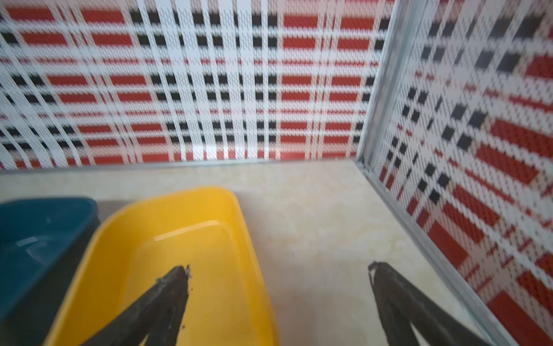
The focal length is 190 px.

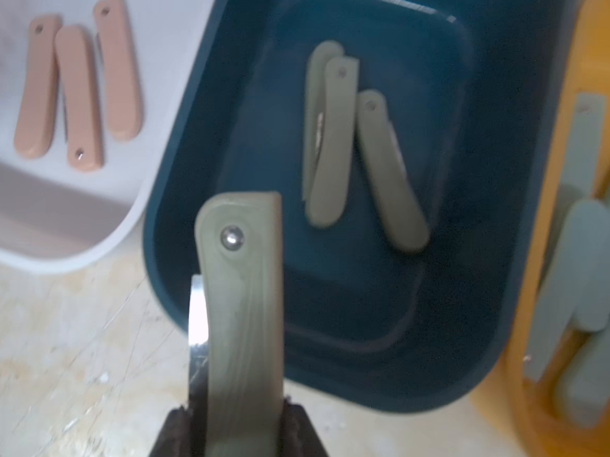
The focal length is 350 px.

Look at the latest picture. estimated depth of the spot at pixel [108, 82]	22 centimeters
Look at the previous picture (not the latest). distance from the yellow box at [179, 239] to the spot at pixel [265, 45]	38 centimeters
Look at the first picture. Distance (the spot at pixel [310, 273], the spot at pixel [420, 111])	35 centimeters
